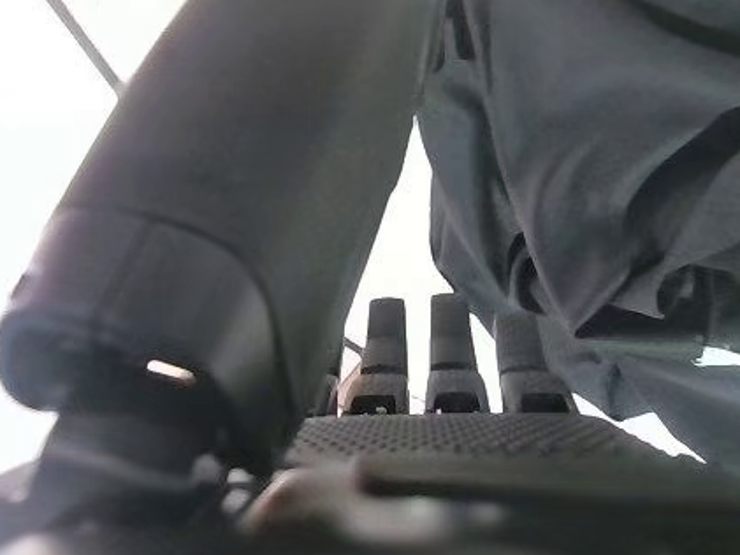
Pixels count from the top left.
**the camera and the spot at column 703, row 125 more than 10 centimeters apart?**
Yes

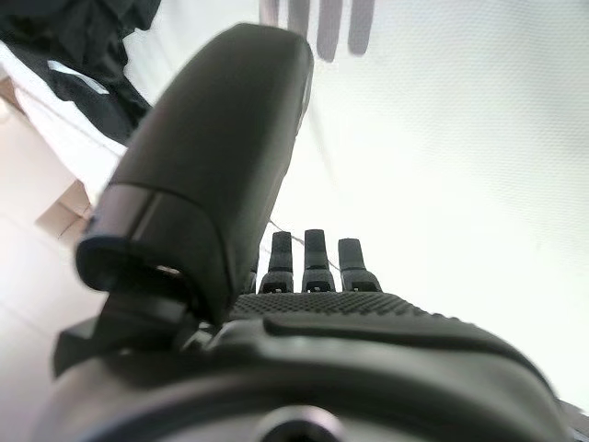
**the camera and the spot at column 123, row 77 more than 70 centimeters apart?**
No

